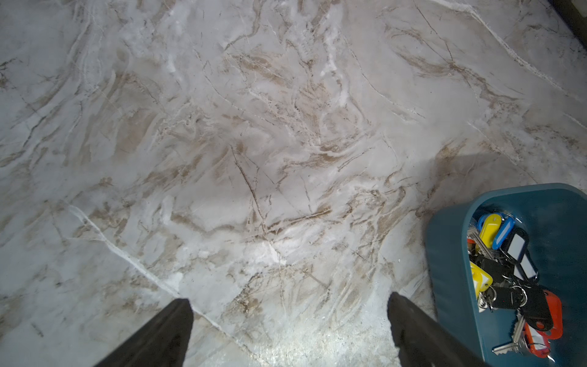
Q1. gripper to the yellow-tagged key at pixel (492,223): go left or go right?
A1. right

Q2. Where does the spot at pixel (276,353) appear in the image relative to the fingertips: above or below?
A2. below

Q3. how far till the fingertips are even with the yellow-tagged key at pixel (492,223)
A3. 14.0 centimetres

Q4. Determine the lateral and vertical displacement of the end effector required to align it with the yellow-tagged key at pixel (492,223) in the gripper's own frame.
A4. 24.0 centimetres right / 5.5 centimetres down

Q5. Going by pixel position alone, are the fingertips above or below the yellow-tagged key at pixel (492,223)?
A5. below

